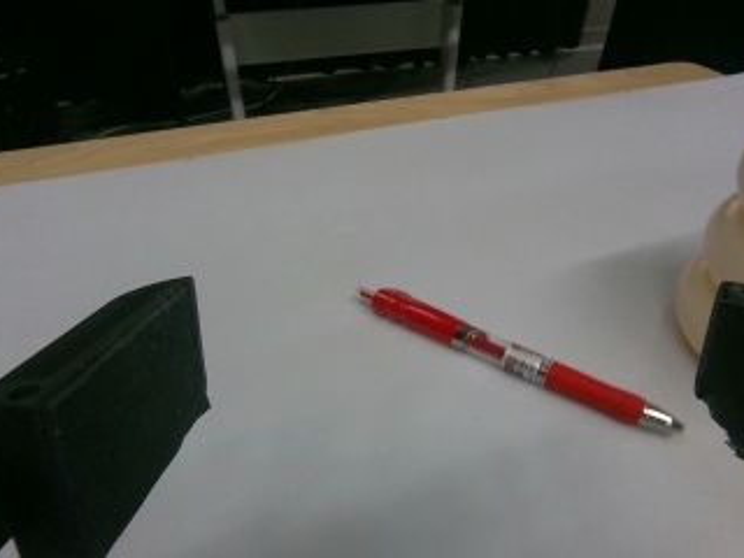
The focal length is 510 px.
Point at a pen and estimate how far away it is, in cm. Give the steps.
Position in the image: (403, 308)
Endpoints: (361, 290), (679, 431)
Span in the image = √((679 − 361)² + (431 − 290)²) = 348 px
Actual span ≈ 14.8 cm
Depth = focal length × actual span / span in the image = 510 × 14.8 / 348 = 21.7 cm
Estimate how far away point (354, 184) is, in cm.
33.6
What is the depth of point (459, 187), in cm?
33.9
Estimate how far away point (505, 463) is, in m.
0.189
